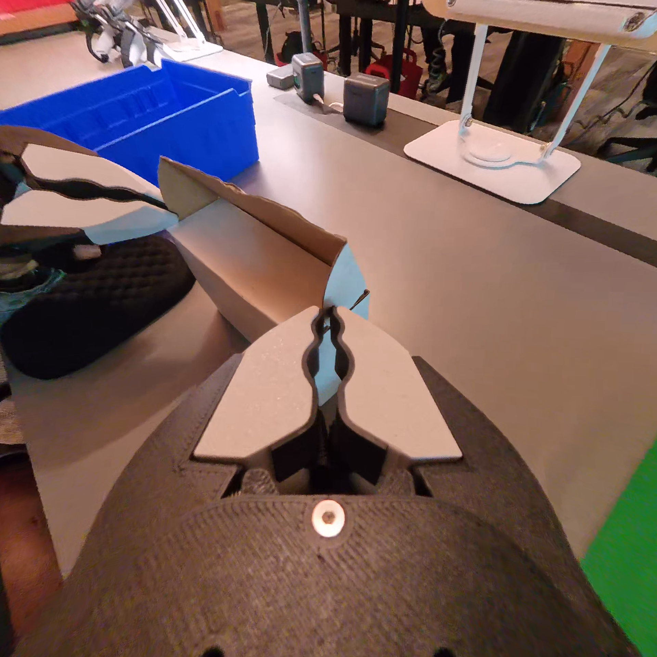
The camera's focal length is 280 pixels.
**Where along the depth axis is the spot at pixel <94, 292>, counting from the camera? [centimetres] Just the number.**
28.7

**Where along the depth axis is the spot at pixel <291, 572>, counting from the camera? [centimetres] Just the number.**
4.3

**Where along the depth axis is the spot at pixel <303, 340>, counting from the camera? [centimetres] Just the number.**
10.2

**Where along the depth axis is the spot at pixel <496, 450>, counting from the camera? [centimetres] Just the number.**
6.6

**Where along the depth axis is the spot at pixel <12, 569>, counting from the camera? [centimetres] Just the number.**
18.5

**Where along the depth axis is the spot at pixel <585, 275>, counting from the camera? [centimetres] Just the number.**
29.9

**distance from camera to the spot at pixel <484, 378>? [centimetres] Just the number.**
24.1

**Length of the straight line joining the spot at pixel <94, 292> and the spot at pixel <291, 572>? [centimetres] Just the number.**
34.8

